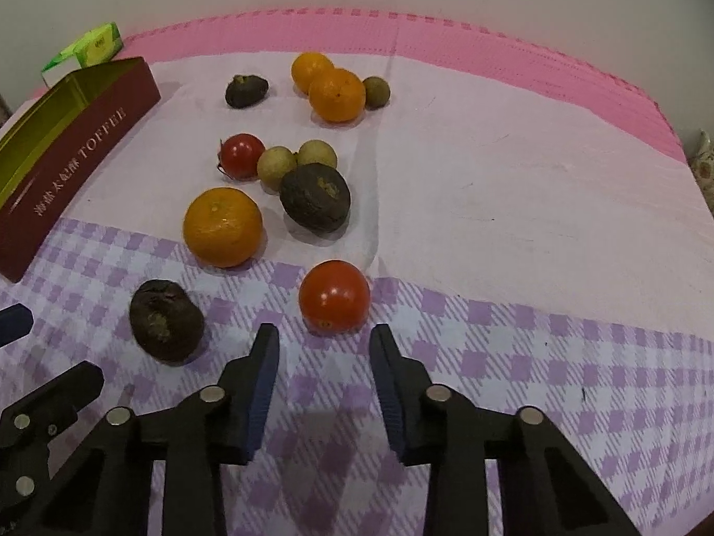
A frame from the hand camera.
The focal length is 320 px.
Width across the red tomato at pixel (335, 297), please. Reply in plain English.
roughly 3.0 centimeters
What is the distance between the dark fruit at pixel (167, 325) and the red tomato at pixel (335, 297), measured point to point? Reply in plain English.
My estimate is 7.4 centimeters.
